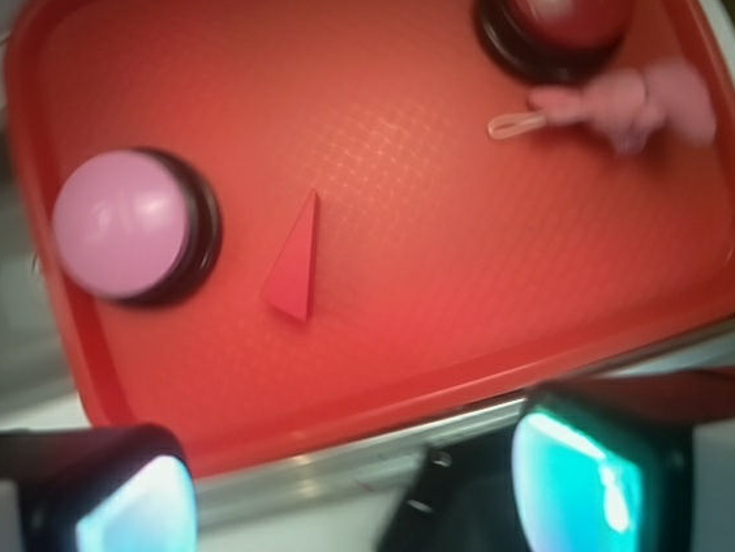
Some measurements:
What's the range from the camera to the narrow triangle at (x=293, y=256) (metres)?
0.237 m
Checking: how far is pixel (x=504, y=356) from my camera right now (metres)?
0.245 m
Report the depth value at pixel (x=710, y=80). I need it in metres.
0.250 m
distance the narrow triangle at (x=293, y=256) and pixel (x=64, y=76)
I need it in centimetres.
18.5 cm
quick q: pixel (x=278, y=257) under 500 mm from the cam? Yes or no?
Yes
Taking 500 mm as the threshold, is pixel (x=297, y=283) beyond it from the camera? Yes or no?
No
